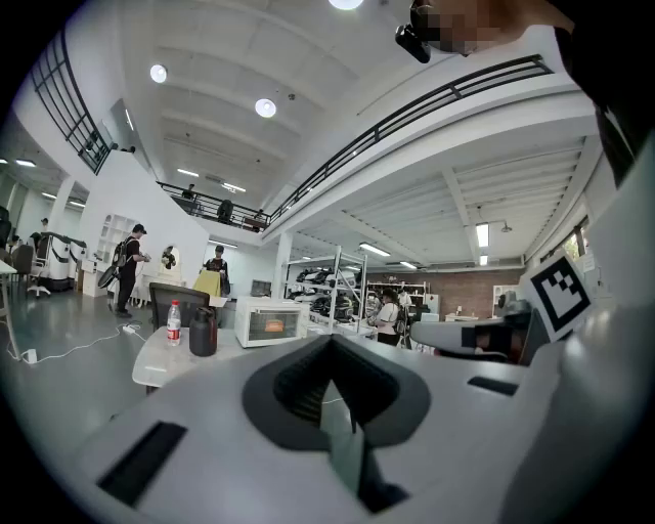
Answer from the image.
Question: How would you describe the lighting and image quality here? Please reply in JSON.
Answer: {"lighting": "bright indoor ceiling lights", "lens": "fisheye with strong distortion and dark corners", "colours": "muted", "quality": "somewhat soft, with a pixelated patch near the top"}

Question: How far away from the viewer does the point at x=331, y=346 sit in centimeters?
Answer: Around 10cm.

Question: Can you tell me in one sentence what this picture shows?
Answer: It is a fisheye view of a large, bright indoor workspace with a balcony, tables, shelves and several people, seen from behind a grey and black gripper.

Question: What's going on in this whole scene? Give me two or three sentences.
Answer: A wide-angle camera looks out over a spacious room with white walls, a high ceiling and an upper level behind black railings. A table holds a bottle with a red cap, a dark container and a white oven-like appliance, with a black chair nearby. People stand further back among shelves and equipment, and a black and white square marker is visible on the right.

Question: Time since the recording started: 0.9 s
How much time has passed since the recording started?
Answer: 0.9 seconds have passed since the recording started.

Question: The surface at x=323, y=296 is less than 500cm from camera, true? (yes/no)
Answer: yes

